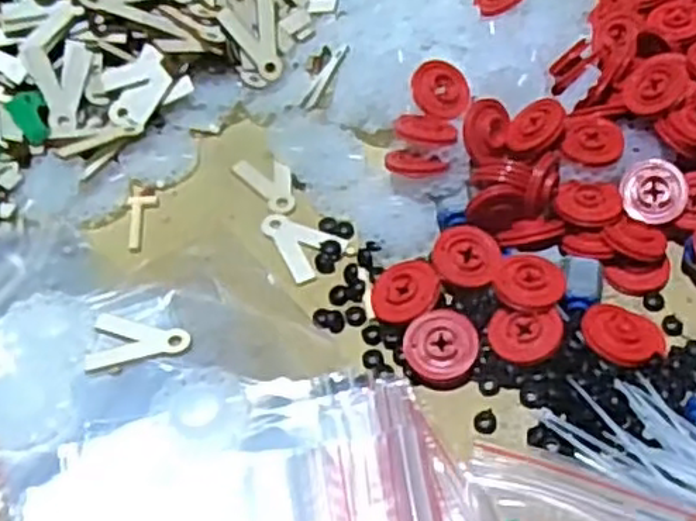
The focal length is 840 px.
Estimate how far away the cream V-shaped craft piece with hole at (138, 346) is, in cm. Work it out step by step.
Endpoints: (93, 325), (191, 345)
Real size ≈ 4.5 cm
Apparent size = sqrt((191 - 93)^2 + (345 - 325)^2) = 100 px
Depth = focal length * real size / apparent size = 840 * 4.5 / 100 = 37.8 cm
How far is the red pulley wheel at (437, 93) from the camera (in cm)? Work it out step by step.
Endpoints: (410, 90), (470, 90)
Real size ≈ 3.2 cm
Apparent size = 470 - 410 = 60 px
Depth = focal length * real size / apparent size = 840 * 3.2 / 60 = 44.8 cm
